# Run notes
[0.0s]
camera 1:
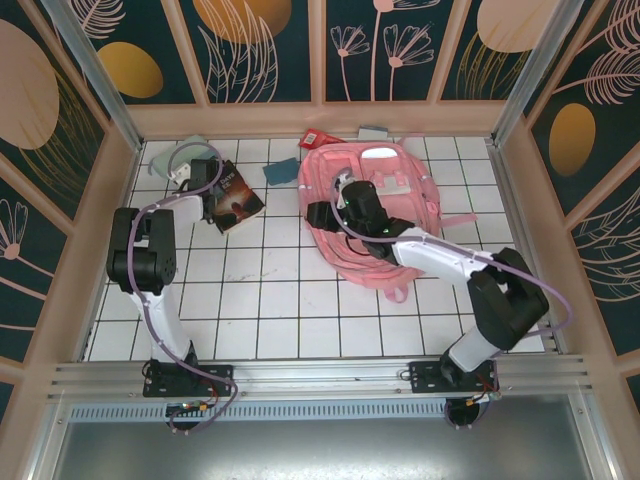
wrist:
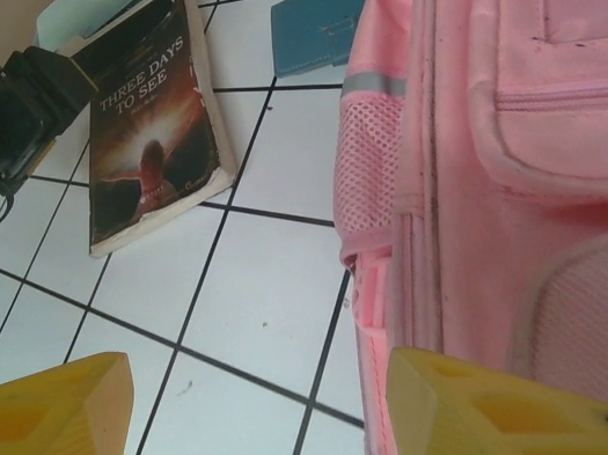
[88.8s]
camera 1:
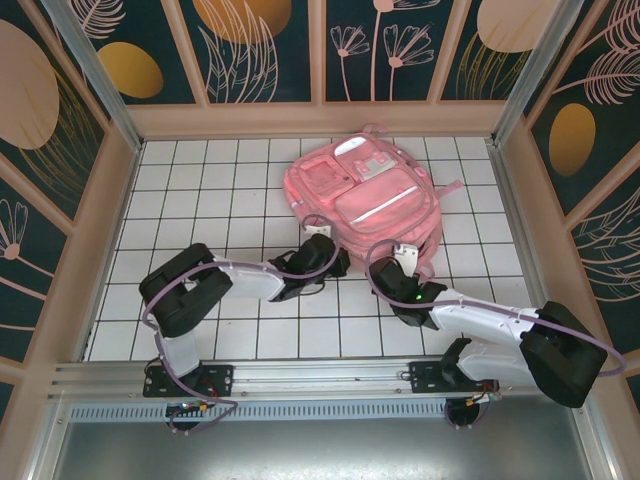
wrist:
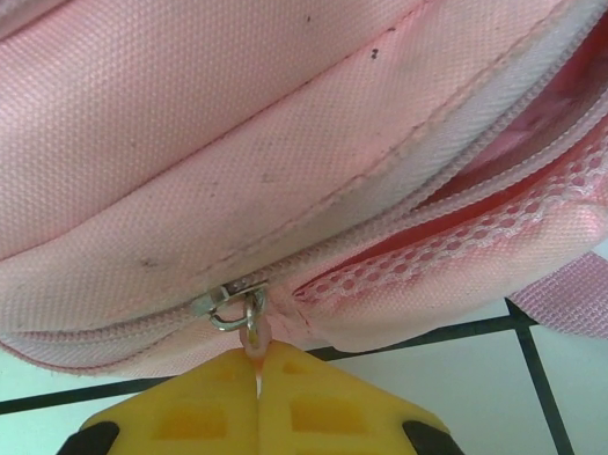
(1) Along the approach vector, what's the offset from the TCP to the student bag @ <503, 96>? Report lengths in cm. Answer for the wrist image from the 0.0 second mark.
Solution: 9.7
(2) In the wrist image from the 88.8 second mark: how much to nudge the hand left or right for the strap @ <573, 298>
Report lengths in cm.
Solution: right by 8.8
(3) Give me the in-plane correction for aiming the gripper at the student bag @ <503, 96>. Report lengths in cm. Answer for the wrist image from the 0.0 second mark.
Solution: right by 8.9 and up by 3.4
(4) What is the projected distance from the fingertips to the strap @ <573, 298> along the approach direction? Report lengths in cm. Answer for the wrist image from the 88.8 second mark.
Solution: 3.3
